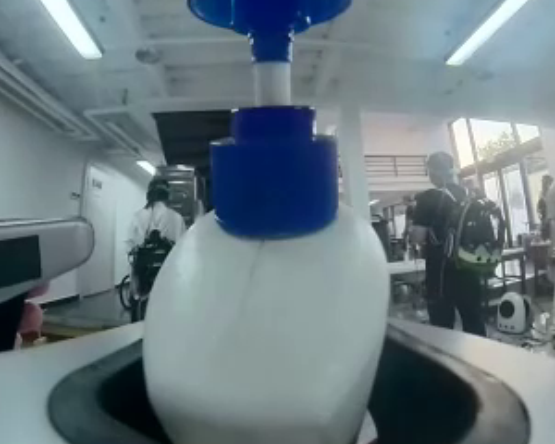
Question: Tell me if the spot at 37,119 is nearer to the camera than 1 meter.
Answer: no

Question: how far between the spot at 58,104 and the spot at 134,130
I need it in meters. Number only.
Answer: 1.101

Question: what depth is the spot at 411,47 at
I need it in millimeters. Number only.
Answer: 2150

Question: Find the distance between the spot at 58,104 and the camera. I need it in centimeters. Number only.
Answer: 230.0

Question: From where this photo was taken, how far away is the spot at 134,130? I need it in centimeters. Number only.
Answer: 333.9

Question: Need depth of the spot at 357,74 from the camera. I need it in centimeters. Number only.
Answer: 269.7

